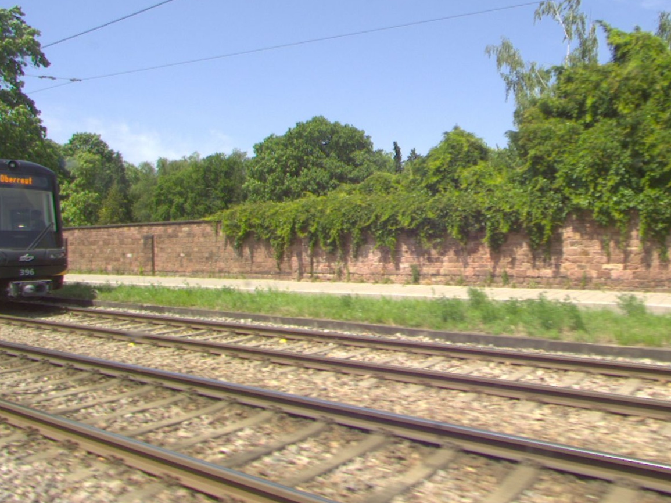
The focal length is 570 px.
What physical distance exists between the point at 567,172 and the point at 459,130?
13.6ft

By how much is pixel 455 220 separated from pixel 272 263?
733 centimetres

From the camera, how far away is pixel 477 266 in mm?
15236

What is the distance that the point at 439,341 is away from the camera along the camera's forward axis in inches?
340

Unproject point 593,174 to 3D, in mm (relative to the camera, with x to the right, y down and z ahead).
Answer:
(6186, -1780, 12962)

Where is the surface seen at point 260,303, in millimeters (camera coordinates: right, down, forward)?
(-1491, 1027, 12090)

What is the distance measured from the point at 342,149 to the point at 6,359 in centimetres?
7114

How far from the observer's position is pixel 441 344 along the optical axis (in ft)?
25.7

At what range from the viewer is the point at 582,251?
44.1 feet

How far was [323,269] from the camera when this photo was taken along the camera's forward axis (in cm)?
1858

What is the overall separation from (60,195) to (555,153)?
1274cm

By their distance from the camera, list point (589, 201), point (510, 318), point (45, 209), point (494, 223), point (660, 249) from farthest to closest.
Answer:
point (45, 209) → point (494, 223) → point (589, 201) → point (660, 249) → point (510, 318)

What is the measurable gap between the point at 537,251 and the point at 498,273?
1.25 metres

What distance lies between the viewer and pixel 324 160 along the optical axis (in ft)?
234

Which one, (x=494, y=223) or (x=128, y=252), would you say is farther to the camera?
(x=128, y=252)

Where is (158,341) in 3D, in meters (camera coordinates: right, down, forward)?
(-2.76, 1.38, 9.62)

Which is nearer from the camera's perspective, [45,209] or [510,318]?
[510,318]

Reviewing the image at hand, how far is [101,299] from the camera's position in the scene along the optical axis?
15.4 m

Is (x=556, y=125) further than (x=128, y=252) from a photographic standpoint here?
No

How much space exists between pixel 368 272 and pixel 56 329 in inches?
337

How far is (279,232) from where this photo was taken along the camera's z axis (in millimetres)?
19151

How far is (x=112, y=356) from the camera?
8643 millimetres

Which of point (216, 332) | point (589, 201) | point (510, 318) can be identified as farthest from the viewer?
point (589, 201)
